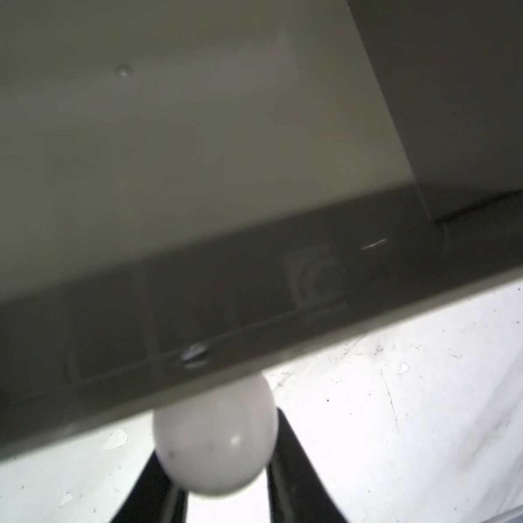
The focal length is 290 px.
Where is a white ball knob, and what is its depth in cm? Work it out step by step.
Location: (190, 429)
Opposite edges: (160, 463), (277, 421)
Size in the image = sqrt((277 - 160)^2 + (463 - 421)^2) = 124 px
Real size: about 3.1 cm
Depth = focal length * real size / size in the image = 290 * 3.1 / 124 = 7.2 cm
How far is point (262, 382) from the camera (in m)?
0.083
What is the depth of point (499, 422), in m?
0.232
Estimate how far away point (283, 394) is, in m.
0.228
